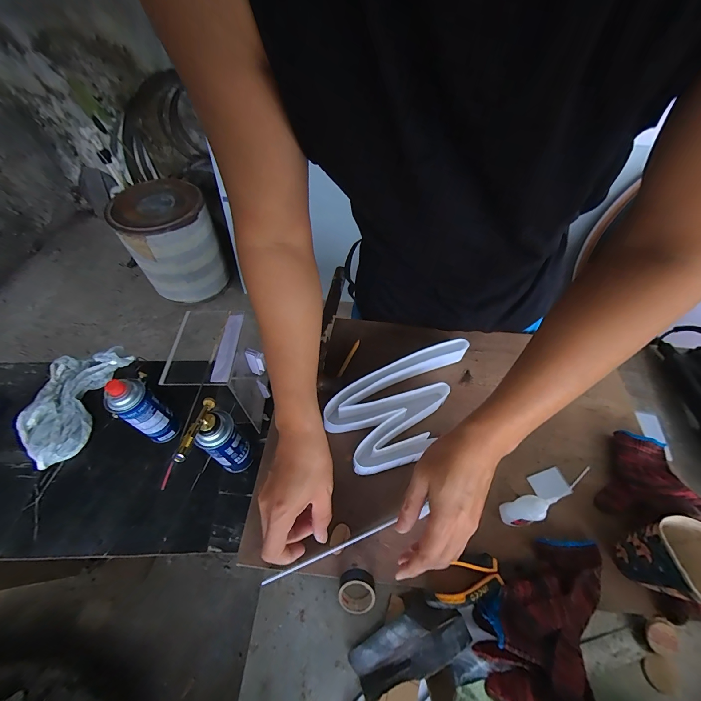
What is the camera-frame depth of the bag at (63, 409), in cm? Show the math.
Edge pixels: (118, 346), (39, 470)
Real size across the line of sight: about 33.0 cm
Apparent size = sqrt((118 - 39)^2 + (470 - 346)^2) = 147 px
Focal length: about 320 px
Depth = focal length * real size / apparent size = 320 * 33.0 / 147 = 71.8 cm
